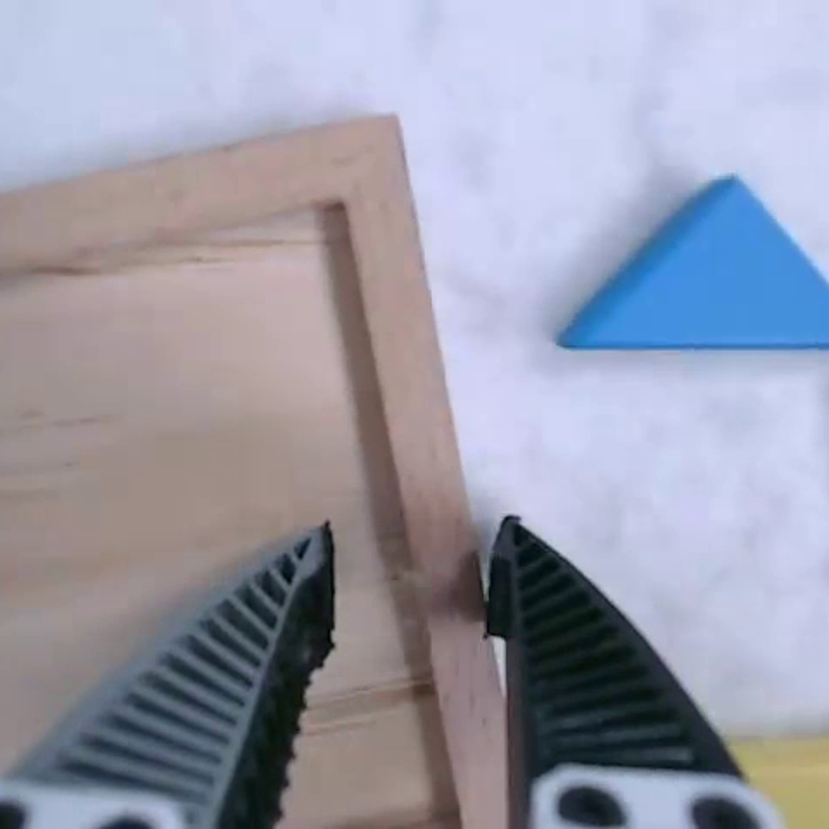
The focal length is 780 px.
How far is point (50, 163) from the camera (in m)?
0.112
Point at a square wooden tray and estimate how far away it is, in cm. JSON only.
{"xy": [106, 380], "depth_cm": 11.6}
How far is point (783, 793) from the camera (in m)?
0.132
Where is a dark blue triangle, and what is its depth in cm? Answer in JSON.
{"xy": [719, 280], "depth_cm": 11.4}
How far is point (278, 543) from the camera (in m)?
0.122
